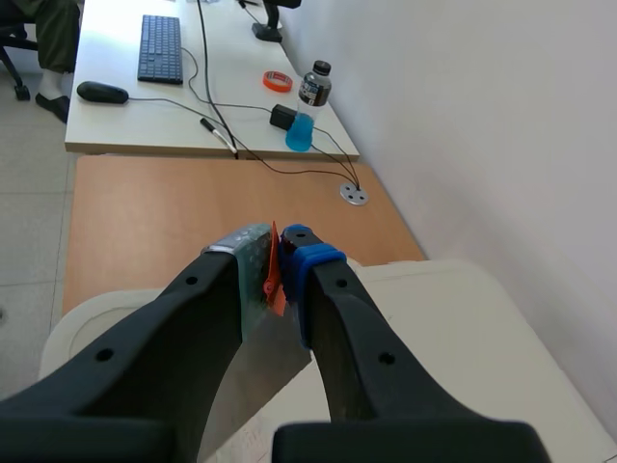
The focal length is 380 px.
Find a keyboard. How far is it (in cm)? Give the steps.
Pixel: (161, 46)
Opposite edges: (140, 48), (180, 51)
Apparent size = √((180 − 140)² + (51 − 48)²) = 40 px
True size ≈ 10.8 cm
Depth = focal length × true size / apparent size = 380 × 10.8 / 40 = 102.6 cm
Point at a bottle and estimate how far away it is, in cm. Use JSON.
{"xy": [313, 86], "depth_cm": 83.9}
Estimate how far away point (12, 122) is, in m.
1.62
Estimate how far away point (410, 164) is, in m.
0.89
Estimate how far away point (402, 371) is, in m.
0.06
